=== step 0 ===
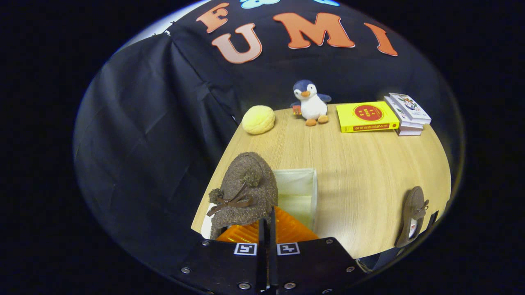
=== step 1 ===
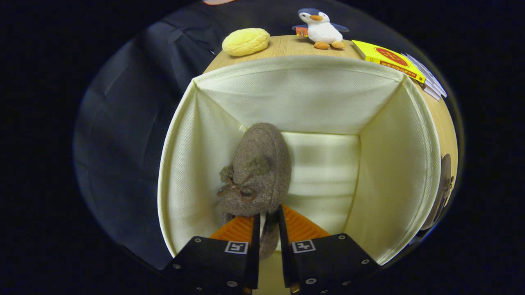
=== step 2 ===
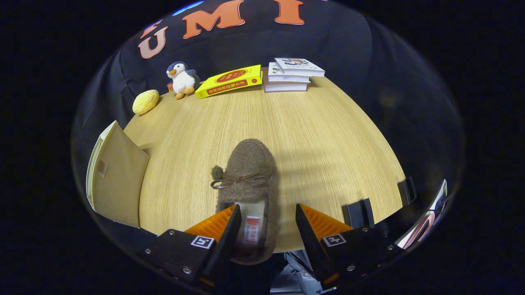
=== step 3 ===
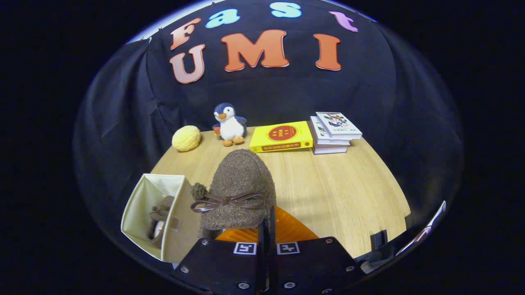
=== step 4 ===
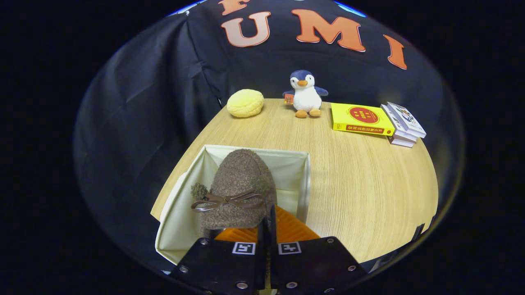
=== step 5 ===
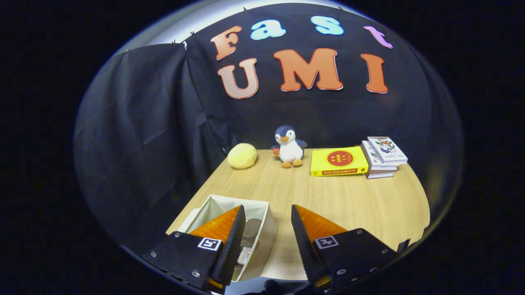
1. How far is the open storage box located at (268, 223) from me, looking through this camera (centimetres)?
28.9cm.
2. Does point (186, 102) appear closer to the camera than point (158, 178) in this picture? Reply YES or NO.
NO.
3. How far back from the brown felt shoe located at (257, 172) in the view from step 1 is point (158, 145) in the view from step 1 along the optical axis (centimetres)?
39.6cm.
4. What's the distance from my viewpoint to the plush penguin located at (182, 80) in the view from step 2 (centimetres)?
42.8cm.
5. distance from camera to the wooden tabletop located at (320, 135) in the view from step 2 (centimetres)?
29.0cm.
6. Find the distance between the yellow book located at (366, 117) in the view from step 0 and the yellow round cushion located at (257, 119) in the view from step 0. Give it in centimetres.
47.4cm.
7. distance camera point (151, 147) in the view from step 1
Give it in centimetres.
50.1cm.
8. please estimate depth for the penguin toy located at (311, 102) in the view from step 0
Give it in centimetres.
51.6cm.
